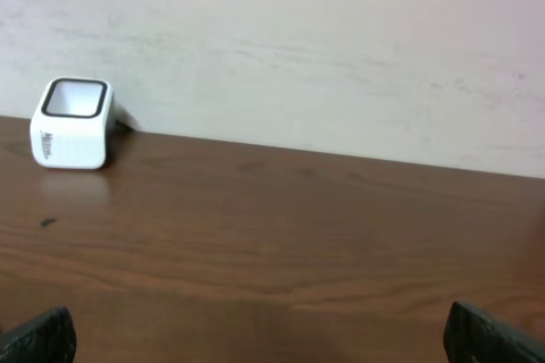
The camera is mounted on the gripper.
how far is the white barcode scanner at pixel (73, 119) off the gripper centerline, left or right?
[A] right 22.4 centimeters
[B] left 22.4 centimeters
[B]
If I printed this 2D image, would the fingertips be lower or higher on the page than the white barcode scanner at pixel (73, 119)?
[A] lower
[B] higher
[A]
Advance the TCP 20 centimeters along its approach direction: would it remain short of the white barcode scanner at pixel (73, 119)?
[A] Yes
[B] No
[A]
